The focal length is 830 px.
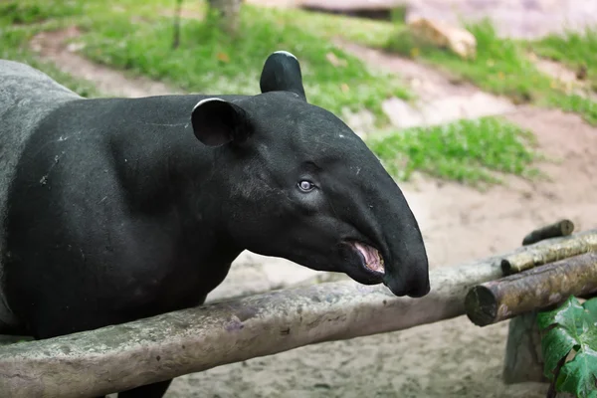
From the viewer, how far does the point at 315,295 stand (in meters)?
3.32

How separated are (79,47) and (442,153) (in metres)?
3.86

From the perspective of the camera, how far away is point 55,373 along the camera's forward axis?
254 centimetres

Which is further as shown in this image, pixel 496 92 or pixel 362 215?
pixel 496 92

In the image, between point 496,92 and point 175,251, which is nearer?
point 175,251

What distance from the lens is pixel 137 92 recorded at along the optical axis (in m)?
7.76

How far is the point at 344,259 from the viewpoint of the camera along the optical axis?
2.48m

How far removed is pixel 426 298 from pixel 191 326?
122cm

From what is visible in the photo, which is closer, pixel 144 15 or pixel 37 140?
pixel 37 140

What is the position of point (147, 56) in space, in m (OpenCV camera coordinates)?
(-1.53, -1.45, 8.43)

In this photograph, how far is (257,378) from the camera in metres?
4.46

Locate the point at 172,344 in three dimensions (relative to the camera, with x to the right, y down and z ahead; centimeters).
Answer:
(-42, 49, 278)

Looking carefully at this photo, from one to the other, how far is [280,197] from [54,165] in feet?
2.72

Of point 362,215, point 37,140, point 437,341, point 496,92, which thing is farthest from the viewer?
point 496,92

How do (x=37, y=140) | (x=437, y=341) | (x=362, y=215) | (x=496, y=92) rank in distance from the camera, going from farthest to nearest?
1. (x=496, y=92)
2. (x=437, y=341)
3. (x=37, y=140)
4. (x=362, y=215)

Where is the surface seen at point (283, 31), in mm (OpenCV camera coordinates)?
(-186, -2027, 10031)

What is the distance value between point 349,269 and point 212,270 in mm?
562

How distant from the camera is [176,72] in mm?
8164

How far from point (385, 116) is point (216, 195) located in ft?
20.1

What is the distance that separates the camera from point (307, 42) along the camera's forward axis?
9.88 m

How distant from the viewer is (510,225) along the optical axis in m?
6.84

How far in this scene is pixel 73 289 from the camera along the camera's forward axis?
9.06 ft

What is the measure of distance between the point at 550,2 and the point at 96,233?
1381 cm
